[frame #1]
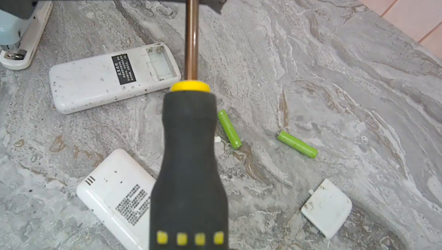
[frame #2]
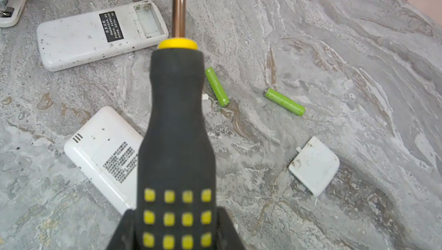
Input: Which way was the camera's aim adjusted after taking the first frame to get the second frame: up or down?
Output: down
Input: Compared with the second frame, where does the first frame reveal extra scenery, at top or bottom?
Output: top
